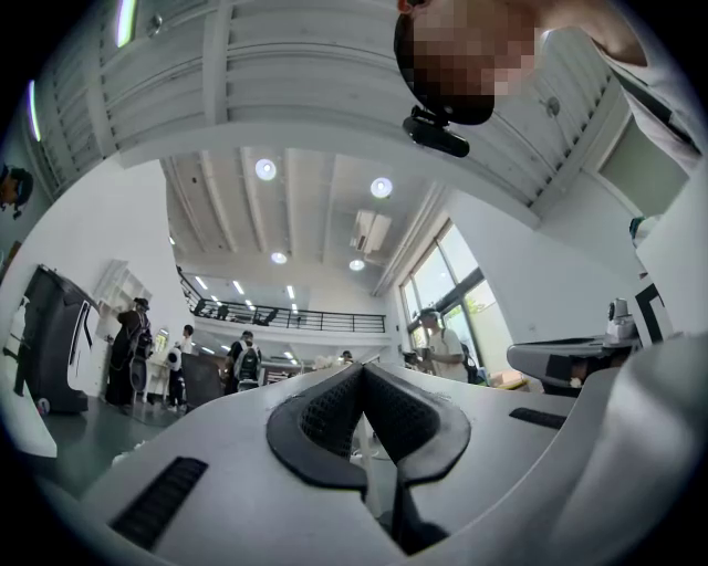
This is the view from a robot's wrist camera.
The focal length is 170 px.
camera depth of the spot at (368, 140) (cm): 99.8
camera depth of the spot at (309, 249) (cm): 620.4
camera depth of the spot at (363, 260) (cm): 625.6
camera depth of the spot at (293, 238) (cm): 565.2
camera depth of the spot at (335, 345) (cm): 526.0
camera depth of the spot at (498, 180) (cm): 138.6
